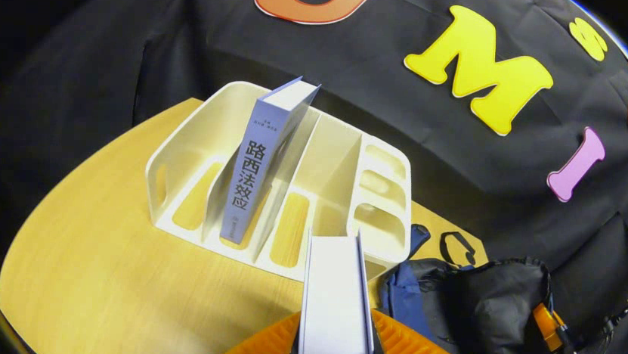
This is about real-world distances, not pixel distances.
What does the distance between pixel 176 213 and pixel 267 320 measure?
0.226m

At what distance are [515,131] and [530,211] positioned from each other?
317mm

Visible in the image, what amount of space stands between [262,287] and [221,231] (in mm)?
110

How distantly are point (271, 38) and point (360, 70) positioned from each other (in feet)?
0.791

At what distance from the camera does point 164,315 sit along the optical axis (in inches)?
8.11

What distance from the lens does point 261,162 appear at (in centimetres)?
24.3

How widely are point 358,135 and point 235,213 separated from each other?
0.250 metres

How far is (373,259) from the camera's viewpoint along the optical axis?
0.878 feet

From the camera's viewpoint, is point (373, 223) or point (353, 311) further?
point (373, 223)

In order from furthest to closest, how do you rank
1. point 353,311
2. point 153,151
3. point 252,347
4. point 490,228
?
point 490,228
point 153,151
point 353,311
point 252,347

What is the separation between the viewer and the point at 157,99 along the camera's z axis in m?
0.647

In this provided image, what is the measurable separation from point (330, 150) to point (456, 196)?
461 millimetres

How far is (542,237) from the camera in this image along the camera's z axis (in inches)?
18.92

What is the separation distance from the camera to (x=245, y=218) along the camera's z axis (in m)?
0.297

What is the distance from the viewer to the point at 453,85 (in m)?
0.478

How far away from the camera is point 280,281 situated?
32.1cm

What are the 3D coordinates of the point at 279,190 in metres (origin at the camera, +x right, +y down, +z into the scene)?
(-0.066, 0.029, 0.450)

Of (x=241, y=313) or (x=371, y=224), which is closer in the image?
(x=241, y=313)

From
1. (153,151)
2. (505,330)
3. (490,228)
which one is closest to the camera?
(505,330)

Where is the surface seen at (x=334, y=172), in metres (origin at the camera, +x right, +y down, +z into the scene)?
(0.039, -0.009, 0.455)

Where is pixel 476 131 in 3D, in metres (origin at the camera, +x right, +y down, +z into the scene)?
(0.419, -0.156, 0.518)

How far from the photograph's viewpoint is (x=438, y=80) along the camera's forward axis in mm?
485
